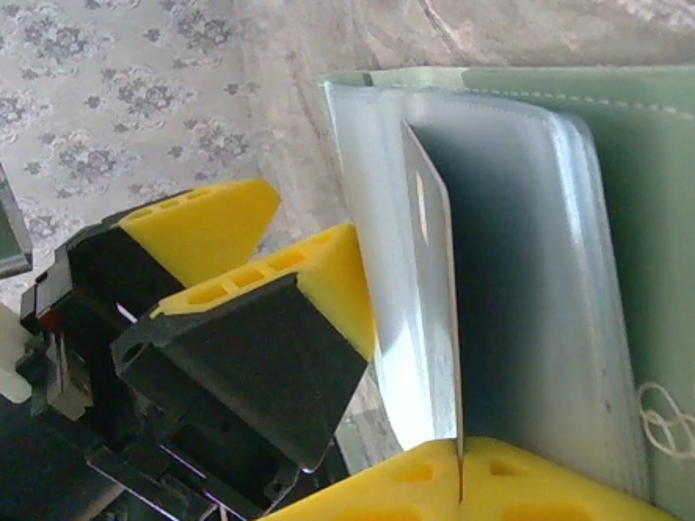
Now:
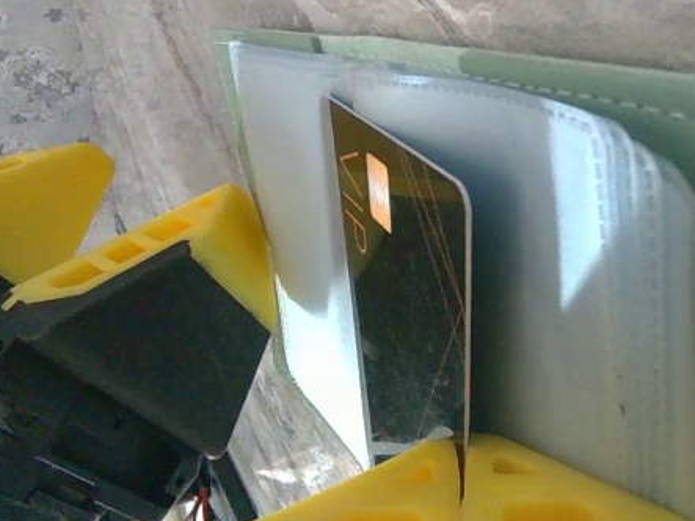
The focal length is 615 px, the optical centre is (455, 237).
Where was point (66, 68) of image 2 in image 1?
[239, 132]
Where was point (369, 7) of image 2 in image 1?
[408, 39]
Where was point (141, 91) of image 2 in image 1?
[286, 143]
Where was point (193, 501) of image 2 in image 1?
hidden
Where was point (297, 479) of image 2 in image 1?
hidden
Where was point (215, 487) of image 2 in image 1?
hidden
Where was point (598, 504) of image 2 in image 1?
on the gripper
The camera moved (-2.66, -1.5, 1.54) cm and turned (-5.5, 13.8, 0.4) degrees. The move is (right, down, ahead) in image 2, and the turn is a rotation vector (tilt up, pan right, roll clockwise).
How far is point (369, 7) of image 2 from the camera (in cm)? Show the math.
Match in image 1: (408, 39)
Lens distortion: small
Corrected for the turn = (408, 39) rotated by (5.5, -13.8, -0.4) degrees = (246, -40)
Disparity in x = 246 - 369 = -123 px
Pixels from centre = 246 - 455 = -209 px
Depth = (focal length * move right - pixels from centre * move ahead) / disparity = (615 * (-2.66) - (-209) * 1.54) / (-123) = (-1635.9 - (-321.86)) / (-123) = -1314.04 / (-123) = 10.7 cm
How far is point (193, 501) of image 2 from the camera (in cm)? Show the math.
Match in image 1: hidden, so can't triangulate
Estimated depth ~ 40.8 cm
